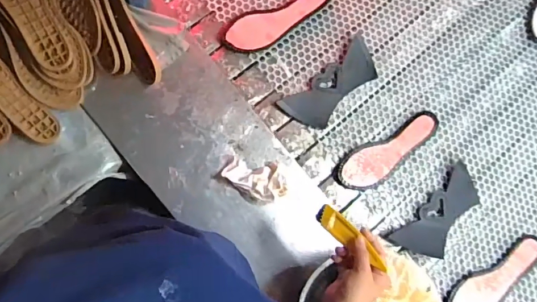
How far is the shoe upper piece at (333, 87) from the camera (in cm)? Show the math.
Opposite edges: (289, 117), (368, 49)
Actual size ~ 20.8 cm
Apparent size = sqrt((368 - 289)**2 + (117 - 49)**2) = 104 px
Focal length ~ 410 px
Distance = focal length * actual size / apparent size = 410 * 20.8 / 104 = 82.0 cm
